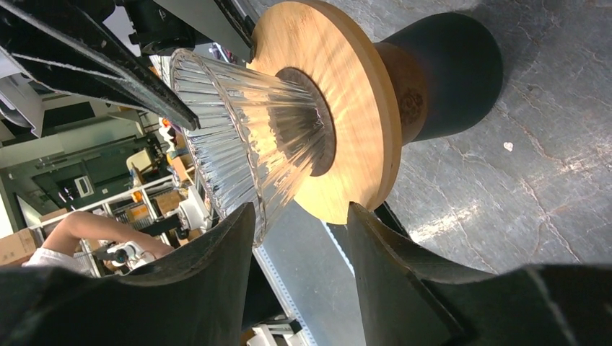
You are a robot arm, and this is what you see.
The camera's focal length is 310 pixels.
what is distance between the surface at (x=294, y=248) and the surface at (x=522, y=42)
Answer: Measured in 3D, the distance from the surface at (x=294, y=248) to the surface at (x=522, y=42) is 51.3 centimetres.
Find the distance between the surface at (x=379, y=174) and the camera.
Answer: The camera's distance to the surface at (x=379, y=174) comes out to 13.4 centimetres.
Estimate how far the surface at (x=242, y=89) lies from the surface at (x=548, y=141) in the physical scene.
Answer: The surface at (x=548, y=141) and the surface at (x=242, y=89) sit about 20.2 centimetres from each other.
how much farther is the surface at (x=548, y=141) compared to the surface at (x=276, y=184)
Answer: How much farther the surface at (x=548, y=141) is than the surface at (x=276, y=184) from the camera: 7.3 centimetres.
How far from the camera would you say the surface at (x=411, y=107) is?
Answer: The surface at (x=411, y=107) is at a depth of 17.7 centimetres.
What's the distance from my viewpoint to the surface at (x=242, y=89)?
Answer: The depth at the surface at (x=242, y=89) is 12.1 centimetres.
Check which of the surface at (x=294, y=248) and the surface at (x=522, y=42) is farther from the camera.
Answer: Ranking the surface at (x=294, y=248) and the surface at (x=522, y=42) by depth, the farther comes out as the surface at (x=294, y=248).
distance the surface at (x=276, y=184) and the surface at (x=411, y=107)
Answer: The direct distance between the surface at (x=276, y=184) and the surface at (x=411, y=107) works out to 9.7 centimetres.
